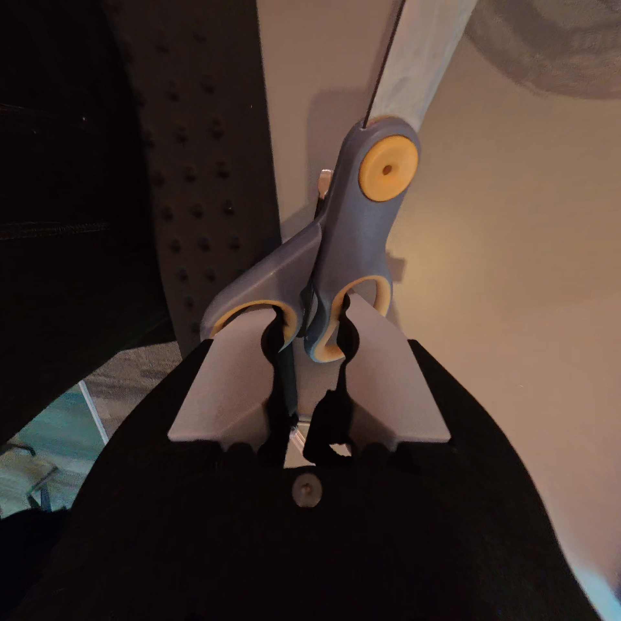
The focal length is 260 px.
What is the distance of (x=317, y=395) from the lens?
0.750 ft

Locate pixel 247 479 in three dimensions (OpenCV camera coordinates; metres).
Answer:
(-0.012, 0.033, 0.051)

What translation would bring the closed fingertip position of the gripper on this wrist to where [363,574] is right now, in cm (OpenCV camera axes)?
(0.8, 5.5, -11.3)

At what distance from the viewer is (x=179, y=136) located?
0.16 m

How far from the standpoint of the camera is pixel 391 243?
6.74 inches

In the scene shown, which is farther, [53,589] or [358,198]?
[358,198]

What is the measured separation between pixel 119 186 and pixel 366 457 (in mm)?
202

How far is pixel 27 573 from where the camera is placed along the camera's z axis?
0.18 meters

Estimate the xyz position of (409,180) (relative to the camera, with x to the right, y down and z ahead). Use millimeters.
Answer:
(30, -40, 80)

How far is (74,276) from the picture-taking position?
5.91 inches

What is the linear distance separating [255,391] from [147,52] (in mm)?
198

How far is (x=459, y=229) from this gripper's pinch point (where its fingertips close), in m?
0.10

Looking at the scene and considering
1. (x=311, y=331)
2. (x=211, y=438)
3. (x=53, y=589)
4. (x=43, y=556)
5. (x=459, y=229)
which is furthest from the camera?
(x=43, y=556)

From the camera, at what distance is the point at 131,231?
0.583 ft

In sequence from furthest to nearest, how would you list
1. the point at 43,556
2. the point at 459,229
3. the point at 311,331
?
1. the point at 43,556
2. the point at 459,229
3. the point at 311,331

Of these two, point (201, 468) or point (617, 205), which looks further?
point (617, 205)

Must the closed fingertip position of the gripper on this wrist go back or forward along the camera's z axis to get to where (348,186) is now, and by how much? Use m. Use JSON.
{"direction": "back", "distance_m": 0.074}

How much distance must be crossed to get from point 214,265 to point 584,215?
0.22 metres

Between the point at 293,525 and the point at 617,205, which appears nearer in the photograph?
the point at 293,525

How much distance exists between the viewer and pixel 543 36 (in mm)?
123

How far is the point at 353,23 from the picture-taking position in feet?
0.45

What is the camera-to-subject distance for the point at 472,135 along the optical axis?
14.2 cm

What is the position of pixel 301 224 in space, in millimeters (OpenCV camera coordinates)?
(-6, -60, 181)

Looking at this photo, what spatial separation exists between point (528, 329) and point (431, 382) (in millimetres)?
141

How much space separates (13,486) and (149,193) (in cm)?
353.5

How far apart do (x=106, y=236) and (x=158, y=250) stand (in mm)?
32

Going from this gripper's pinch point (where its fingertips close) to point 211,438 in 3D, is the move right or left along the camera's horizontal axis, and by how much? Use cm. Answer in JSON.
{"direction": "left", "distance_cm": 2.4}
